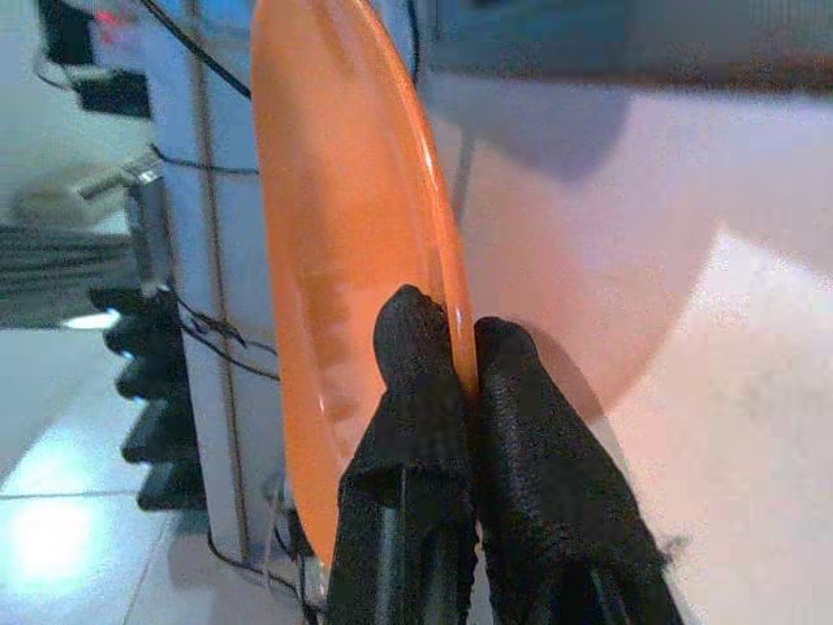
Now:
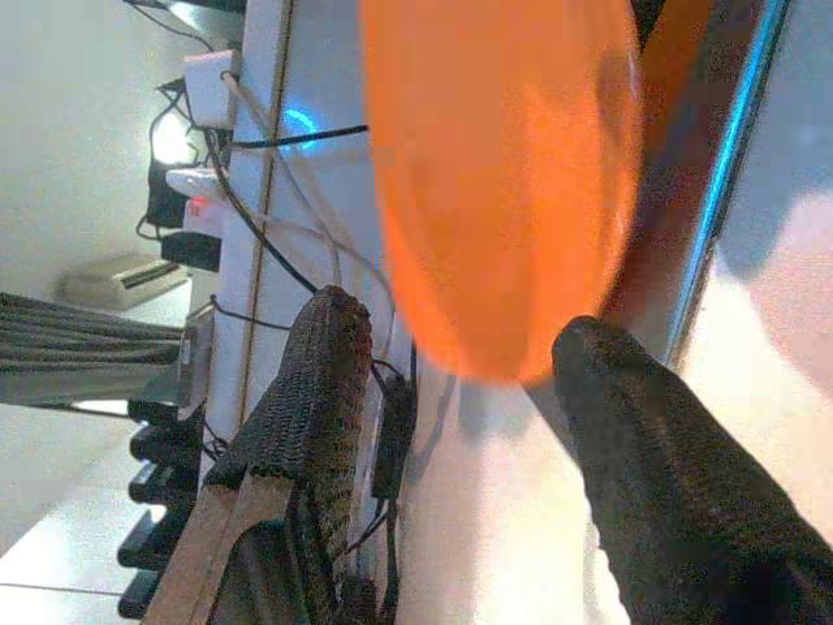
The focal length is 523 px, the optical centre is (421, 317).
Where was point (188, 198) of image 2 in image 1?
[93, 18]
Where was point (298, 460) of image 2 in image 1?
on the gripper
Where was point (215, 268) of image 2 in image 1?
[147, 112]
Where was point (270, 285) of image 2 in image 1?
[219, 117]
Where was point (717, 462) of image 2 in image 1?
on the gripper
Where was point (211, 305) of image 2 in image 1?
[153, 156]
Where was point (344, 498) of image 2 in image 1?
on the gripper
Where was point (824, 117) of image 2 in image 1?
out of view
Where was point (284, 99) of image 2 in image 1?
out of view
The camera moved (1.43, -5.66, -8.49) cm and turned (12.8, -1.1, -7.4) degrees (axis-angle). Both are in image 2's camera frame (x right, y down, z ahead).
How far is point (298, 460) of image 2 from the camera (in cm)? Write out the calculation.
In image 1: it moves with the camera, so can't triangulate
Depth by eye ≈ 6.4 cm
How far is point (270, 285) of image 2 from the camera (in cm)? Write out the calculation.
In image 1: (219, 117)
Lens distortion: small
Without the rotation = (219, 117) rotated by (-12.8, 1.1, 7.4) degrees = (261, 221)
Parallax in y = 221 − 285 = -64 px
Pixels from centre = 221 − 317 = -96 px
Depth = (focal length × move down − pixels from centre × move ahead) / parallax = (523 × (-5.66) − (-96) × (-8.49)) / (-64) = (-2960.18 − 815.04) / (-64) = -3775.22 / (-64) = 59.0 cm
